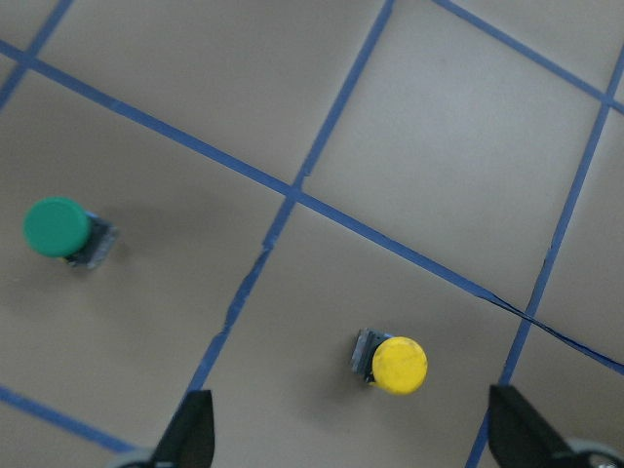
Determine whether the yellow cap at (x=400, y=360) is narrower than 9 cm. Yep.
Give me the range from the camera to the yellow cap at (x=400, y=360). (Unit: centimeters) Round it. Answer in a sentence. Relative to the camera, the yellow cap at (x=400, y=360) sits at a depth of 30 cm.
